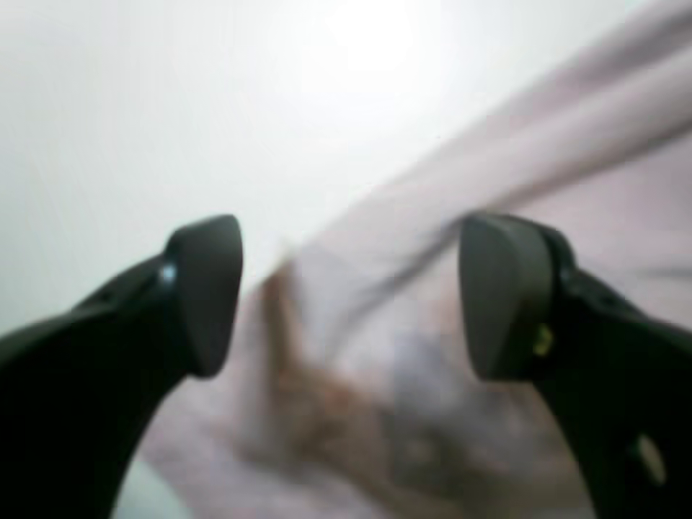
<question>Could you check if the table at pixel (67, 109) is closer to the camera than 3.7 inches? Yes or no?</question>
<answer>No</answer>
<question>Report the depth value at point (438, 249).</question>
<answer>About 6 inches</answer>
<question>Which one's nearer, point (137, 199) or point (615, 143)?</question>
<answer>Point (615, 143)</answer>
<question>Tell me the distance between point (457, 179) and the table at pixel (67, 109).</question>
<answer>About 7 inches</answer>
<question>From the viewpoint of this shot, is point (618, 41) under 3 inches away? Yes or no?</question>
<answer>No</answer>
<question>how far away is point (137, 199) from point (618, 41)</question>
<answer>About 7 inches</answer>
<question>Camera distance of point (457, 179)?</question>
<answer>About 6 inches</answer>
